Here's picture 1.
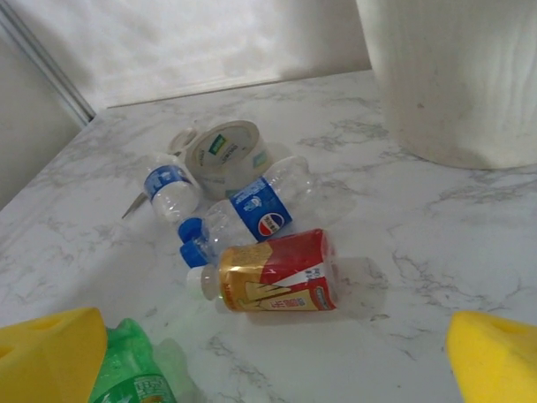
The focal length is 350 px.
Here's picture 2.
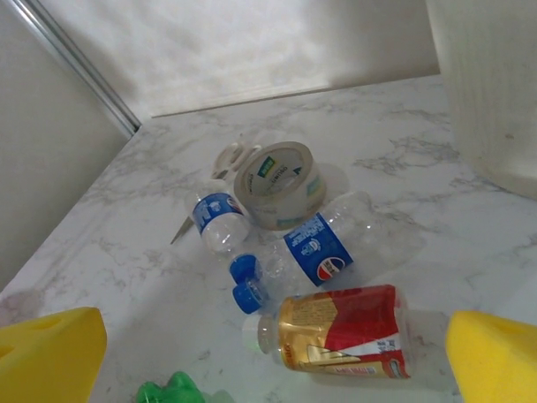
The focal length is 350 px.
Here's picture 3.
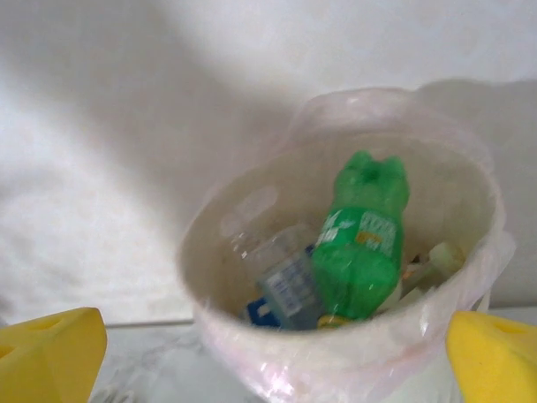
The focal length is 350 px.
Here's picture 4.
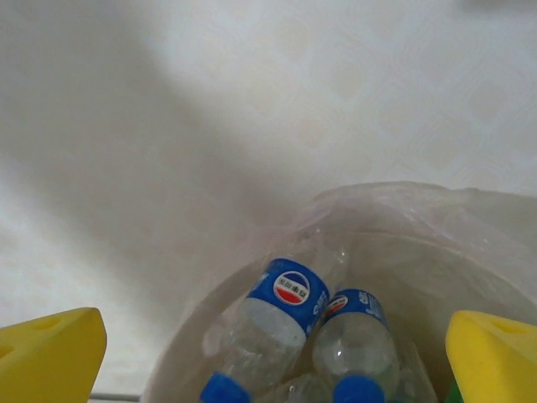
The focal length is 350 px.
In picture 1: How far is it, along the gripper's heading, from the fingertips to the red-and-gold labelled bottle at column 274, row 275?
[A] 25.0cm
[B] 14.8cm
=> [B] 14.8cm
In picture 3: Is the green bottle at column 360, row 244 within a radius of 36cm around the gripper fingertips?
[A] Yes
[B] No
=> [A] Yes
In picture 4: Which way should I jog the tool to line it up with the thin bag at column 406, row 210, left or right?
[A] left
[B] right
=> [B] right
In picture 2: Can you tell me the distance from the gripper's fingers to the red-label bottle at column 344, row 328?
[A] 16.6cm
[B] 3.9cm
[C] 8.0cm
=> [A] 16.6cm
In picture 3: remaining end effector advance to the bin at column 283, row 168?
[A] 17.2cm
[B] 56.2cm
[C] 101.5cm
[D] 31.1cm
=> [D] 31.1cm
